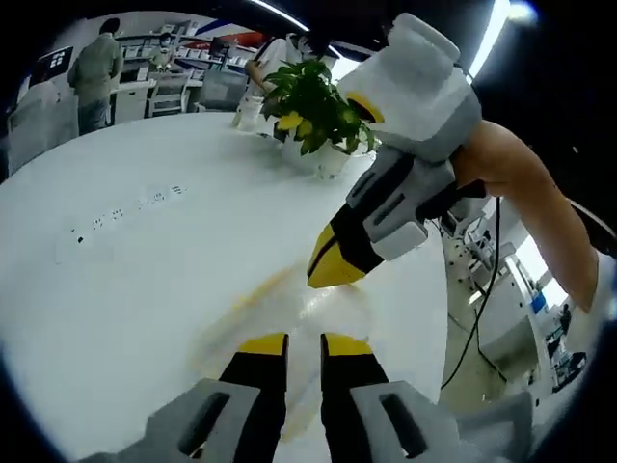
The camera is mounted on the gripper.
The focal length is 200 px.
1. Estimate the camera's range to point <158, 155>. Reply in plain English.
Point <158, 155> sits about 37.8 cm away.
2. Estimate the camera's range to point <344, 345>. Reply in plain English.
Point <344, 345> sits about 9.2 cm away.
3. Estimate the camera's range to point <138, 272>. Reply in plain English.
Point <138, 272> sits about 19.3 cm away.
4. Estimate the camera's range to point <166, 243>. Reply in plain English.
Point <166, 243> sits about 24.2 cm away.
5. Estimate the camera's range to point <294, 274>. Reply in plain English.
Point <294, 274> sits about 30.0 cm away.
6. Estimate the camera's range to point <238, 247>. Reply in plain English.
Point <238, 247> sits about 29.4 cm away.
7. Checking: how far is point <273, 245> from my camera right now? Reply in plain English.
About 32.6 cm from the camera.
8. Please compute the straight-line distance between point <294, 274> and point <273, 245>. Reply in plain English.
That's roughly 6.1 cm.
